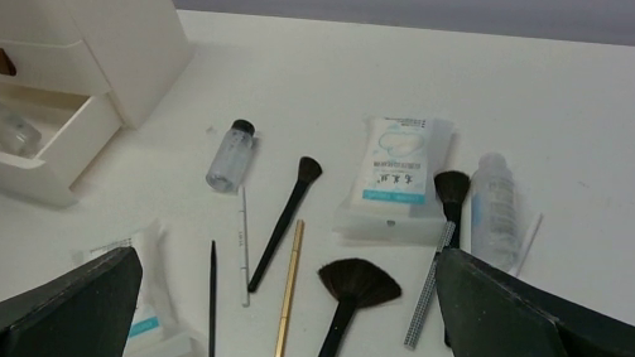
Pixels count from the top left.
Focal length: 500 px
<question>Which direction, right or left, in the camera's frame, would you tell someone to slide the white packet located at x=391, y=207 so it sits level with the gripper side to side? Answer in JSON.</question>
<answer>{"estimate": "left"}</answer>
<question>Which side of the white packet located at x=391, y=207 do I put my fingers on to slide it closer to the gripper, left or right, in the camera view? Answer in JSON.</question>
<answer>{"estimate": "right"}</answer>
